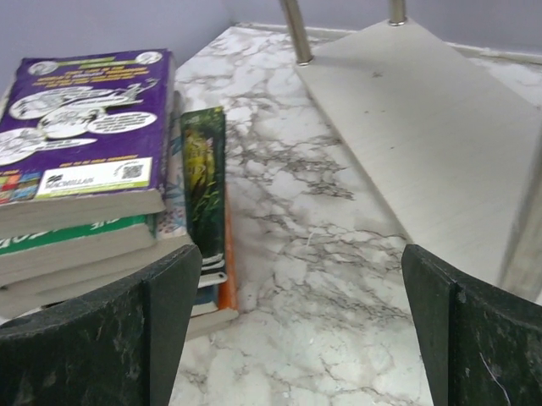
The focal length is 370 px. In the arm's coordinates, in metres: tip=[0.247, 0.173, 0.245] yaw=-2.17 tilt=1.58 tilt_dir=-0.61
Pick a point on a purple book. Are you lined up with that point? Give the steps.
Purple book: pixel (63, 167)
Spot straight below the gripper: (370, 391)
Gap right in the picture: about -0.165 m
Gap up in the picture: about 0.096 m
Picture right, in the arm's axes = (cos(yaw), sin(yaw)) = (cos(-2.17), sin(-2.17)) = (-0.564, -0.826)
Picture up, in the arm's axes = (-sin(yaw), cos(yaw)) = (0.826, -0.564)
Move = gap right * picture right + gap up * picture up = -0.165 * (-0.564, -0.826) + 0.096 * (0.826, -0.564) = (0.172, 0.082) m
New position = tip + move = (0.247, 0.173) + (0.172, 0.082) = (0.419, 0.255) m
Distance to move = sqrt(0.172^2 + 0.082^2) = 0.191 m
Lined up (within 0.02 m)? 0.191 >= 0.02, so no
